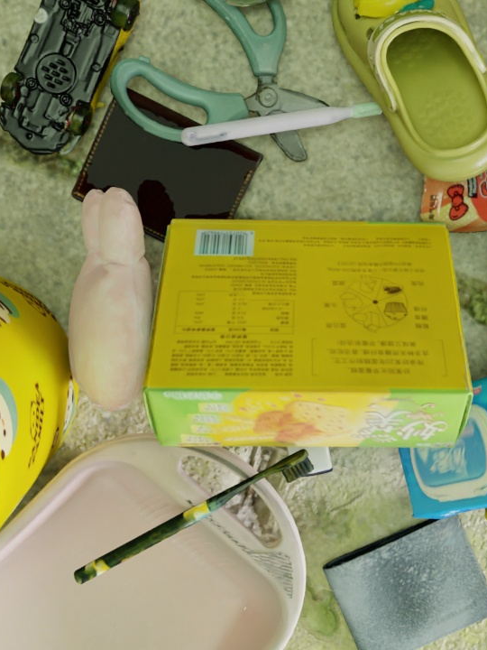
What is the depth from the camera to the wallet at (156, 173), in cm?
64.0
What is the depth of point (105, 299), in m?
0.574
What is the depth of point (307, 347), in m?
0.550
